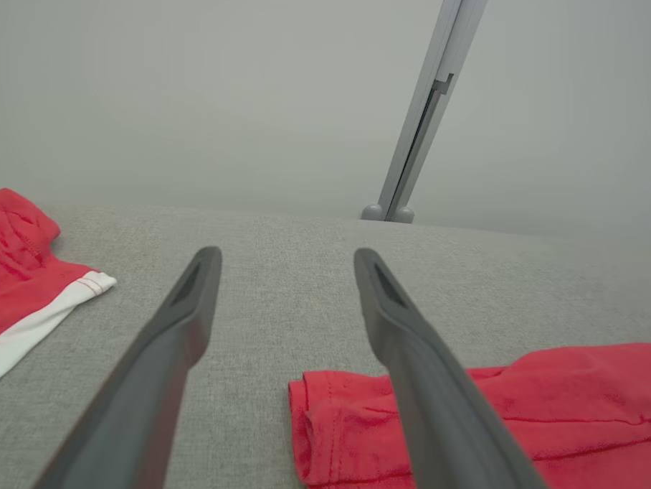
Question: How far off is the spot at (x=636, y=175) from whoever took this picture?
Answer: I'd say 787 millimeters.

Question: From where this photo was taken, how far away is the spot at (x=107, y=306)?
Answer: The spot at (x=107, y=306) sits about 228 millimeters away.

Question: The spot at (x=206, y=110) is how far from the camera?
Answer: I'd estimate 577 millimeters.

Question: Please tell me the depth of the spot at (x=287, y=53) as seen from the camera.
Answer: 547 millimeters or so.

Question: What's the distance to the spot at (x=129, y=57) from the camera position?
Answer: 512 millimeters.

